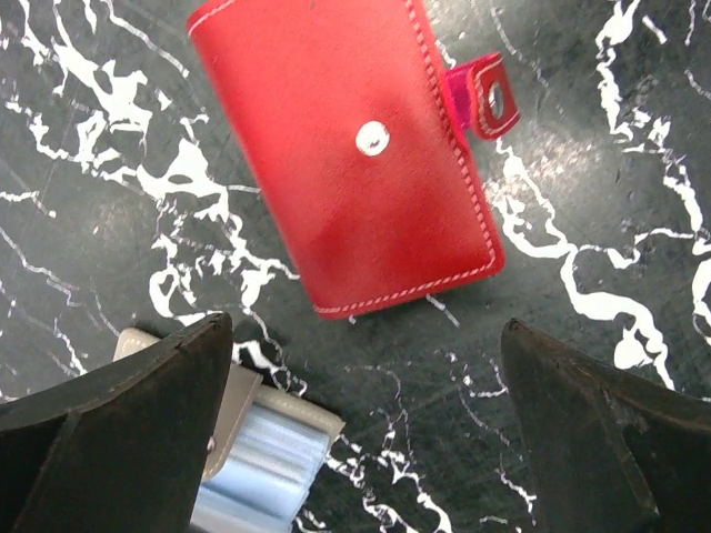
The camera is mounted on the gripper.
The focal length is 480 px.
Taking 0.27 m as the threshold, is the grey case at pixel (270, 444) beyond it from the camera? Answer yes or no.
no
distance from camera to the surface at (26, 171) in meters? Digits only.
0.191
Estimate the camera's range to the surface at (238, 210). Measure in meters. Digits only.
0.190
